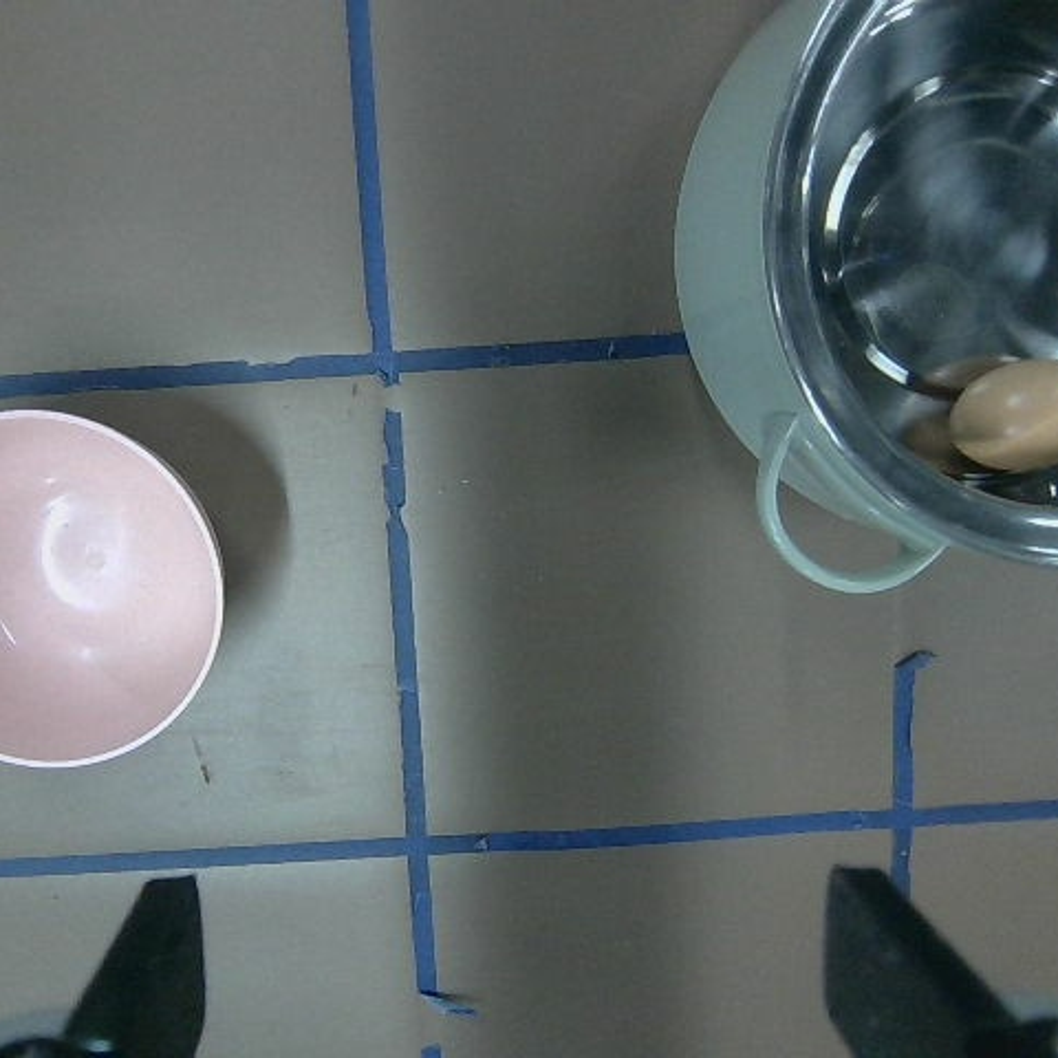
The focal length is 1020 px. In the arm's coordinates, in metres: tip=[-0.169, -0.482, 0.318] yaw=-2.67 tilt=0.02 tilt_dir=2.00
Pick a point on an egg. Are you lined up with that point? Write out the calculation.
Egg: pixel (1026, 417)
Spot straight below the gripper: (458, 566)
Error right in the picture ≈ 0.197 m
Error up in the picture ≈ 0.067 m
Picture right, in the arm's axes = (cos(yaw), sin(yaw)) = (cos(-2.67), sin(-2.67)) = (-0.891, -0.454)
Picture up, in the arm's axes = (-sin(yaw), cos(yaw)) = (0.454, -0.891)
Move = error right * picture right + error up * picture up = 0.197 * (-0.891, -0.454) + 0.067 * (0.454, -0.891) = (-0.145, -0.149) m
New position = tip + move = (-0.169, -0.482) + (-0.145, -0.149) = (-0.314, -0.631) m
Length of the move = sqrt((-0.145)^2 + (-0.149)^2) = 0.208 m
Lined up (within 0.02 m)? 0.208 >= 0.02, so no
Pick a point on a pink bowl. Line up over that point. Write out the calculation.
Pink bowl: pixel (40, 585)
Spot straight below the gripper: (458, 566)
Error right in the picture ≈ -0.194 m
Error up in the picture ≈ -0.002 m
Picture right, in the arm's axes = (cos(yaw), sin(yaw)) = (cos(-2.67), sin(-2.67)) = (-0.891, -0.454)
Picture up, in the arm's axes = (-sin(yaw), cos(yaw)) = (0.454, -0.891)
Move = error right * picture right + error up * picture up = -0.194 * (-0.891, -0.454) + (-0.002) * (0.454, -0.891) = (0.172, 0.090) m
New position = tip + move = (-0.169, -0.482) + (0.172, 0.090) = (0.003, -0.392) m
Length of the move = sqrt(0.172^2 + 0.090^2) = 0.194 m
Lined up already (within 0.02 m)? 0.194 >= 0.02, so no
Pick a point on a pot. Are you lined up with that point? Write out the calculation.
Pot: pixel (902, 192)
Spot straight below the gripper: (458, 566)
Error right in the picture ≈ 0.181 m
Error up in the picture ≈ 0.156 m
Picture right, in the arm's axes = (cos(yaw), sin(yaw)) = (cos(-2.67), sin(-2.67)) = (-0.891, -0.454)
Picture up, in the arm's axes = (-sin(yaw), cos(yaw)) = (0.454, -0.891)
Move = error right * picture right + error up * picture up = 0.181 * (-0.891, -0.454) + 0.156 * (0.454, -0.891) = (-0.090, -0.221) m
New position = tip + move = (-0.169, -0.482) + (-0.090, -0.221) = (-0.259, -0.703) m
Length of the move = sqrt((-0.090)^2 + (-0.221)^2) = 0.239 m
Lined up (within 0.02 m)? 0.239 >= 0.02, so no
